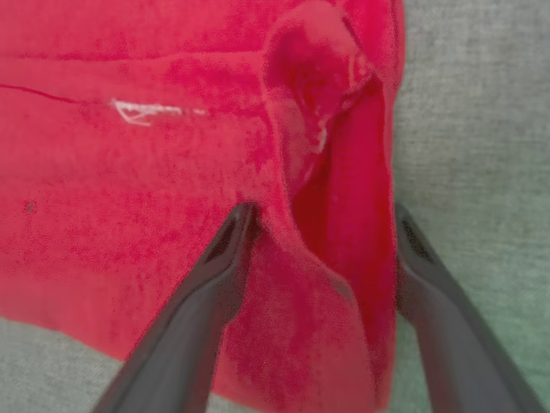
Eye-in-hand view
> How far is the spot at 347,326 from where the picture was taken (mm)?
about 98 millimetres
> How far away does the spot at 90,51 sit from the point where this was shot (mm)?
about 115 millimetres
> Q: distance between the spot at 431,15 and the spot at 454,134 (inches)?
about 1.2 inches
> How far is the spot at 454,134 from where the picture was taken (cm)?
about 8.4 centimetres
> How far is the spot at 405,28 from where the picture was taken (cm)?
about 8.5 centimetres
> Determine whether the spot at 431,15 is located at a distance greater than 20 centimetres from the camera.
no
